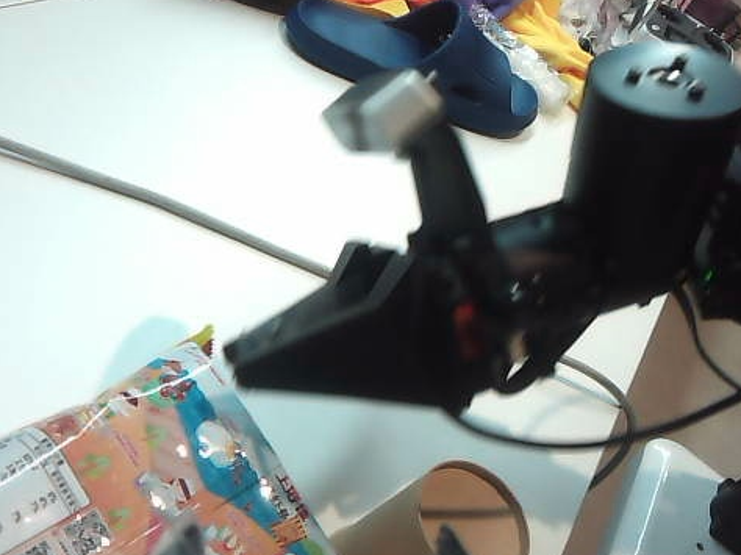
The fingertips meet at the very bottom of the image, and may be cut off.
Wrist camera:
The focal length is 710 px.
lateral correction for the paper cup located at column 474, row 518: Right.
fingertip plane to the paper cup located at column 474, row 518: 14.6 centimeters.
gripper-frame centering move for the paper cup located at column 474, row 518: 4.5 centimeters to the right, 15.7 centimeters down.
